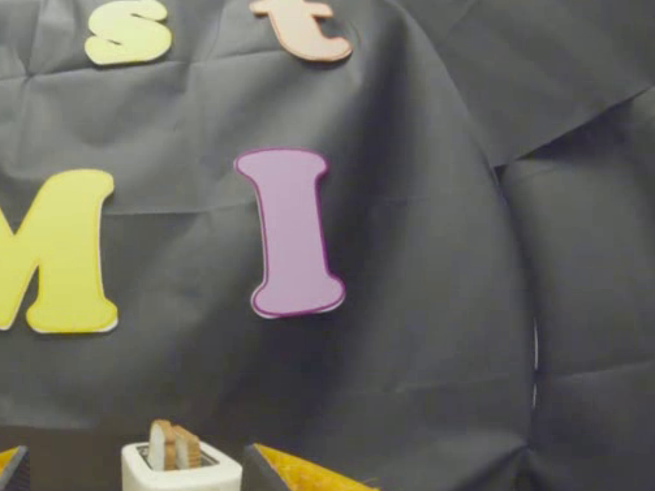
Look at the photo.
In camera coordinates, the point at x=241, y=212 has a depth of 67.5 cm.
In camera coordinates, the point at x=22, y=151 has a depth of 62.6 cm.
In camera coordinates, the point at x=251, y=172 has a depth of 70.8 cm.
In camera coordinates, the point at x=175, y=379 has a depth of 56.5 cm.
In camera coordinates, the point at x=212, y=476 has a depth of 36.9 cm.
In camera coordinates, the point at x=431, y=267 has a depth of 72.9 cm.
Relative to the camera, the point at x=369, y=168 sits at a depth of 76.7 cm.
